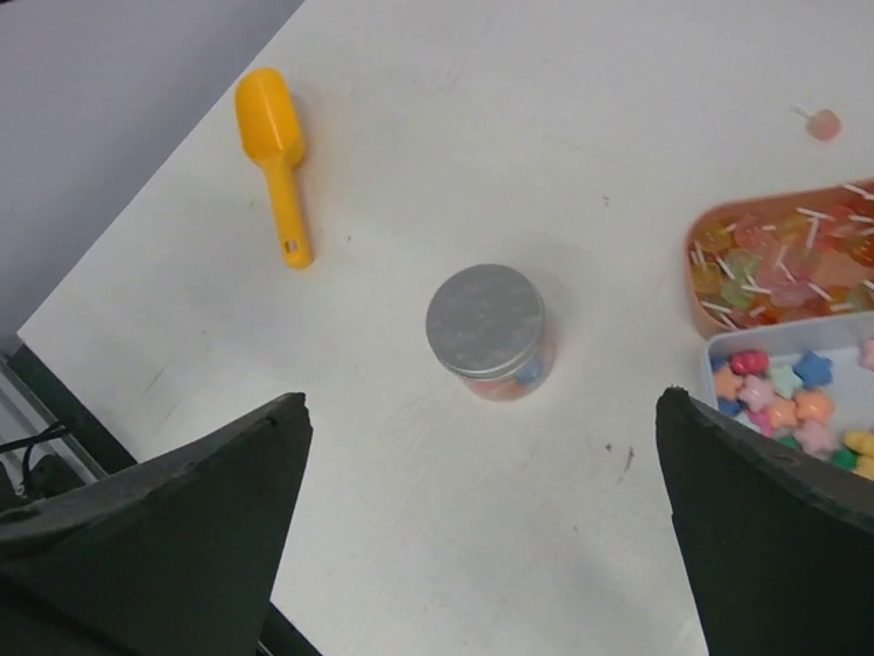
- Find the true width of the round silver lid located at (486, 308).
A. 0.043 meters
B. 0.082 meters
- B
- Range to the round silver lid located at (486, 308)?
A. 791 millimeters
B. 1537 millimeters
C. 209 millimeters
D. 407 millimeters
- D
